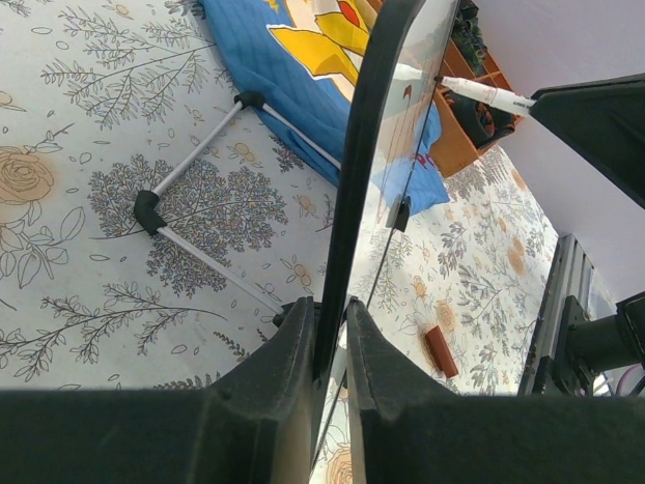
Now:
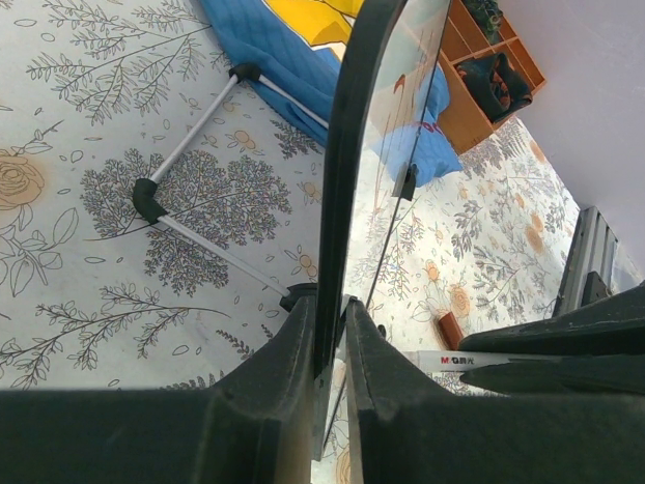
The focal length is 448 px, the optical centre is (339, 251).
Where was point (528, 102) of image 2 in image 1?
[511, 130]
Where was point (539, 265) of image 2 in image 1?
[520, 287]
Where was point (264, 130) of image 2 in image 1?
[263, 144]
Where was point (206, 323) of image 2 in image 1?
[204, 325]
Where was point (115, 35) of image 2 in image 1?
[125, 47]
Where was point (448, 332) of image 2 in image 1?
[434, 345]
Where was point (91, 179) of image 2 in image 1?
[98, 181]
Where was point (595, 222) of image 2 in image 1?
[573, 249]
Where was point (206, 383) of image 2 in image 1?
[203, 383]
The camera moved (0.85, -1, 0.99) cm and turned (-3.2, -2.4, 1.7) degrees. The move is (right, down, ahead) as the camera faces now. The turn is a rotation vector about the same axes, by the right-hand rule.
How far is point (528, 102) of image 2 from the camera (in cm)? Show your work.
In image 1: (511, 130)
Lens distortion: small
Corrected for the turn = (511, 130) rotated by (3.2, 2.4, -1.7) degrees = (532, 95)
Shift in y = 95 − 102 = -7 px, too small to triangulate
Depth ≈ 51.3 cm
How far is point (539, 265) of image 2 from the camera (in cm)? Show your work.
In image 1: (520, 287)
Lens distortion: small
Corrected for the turn = (520, 287) rotated by (3.2, 2.4, -1.7) degrees = (542, 257)
Shift in y = 257 − 265 = -8 px, too small to triangulate
Depth ≈ 54.0 cm
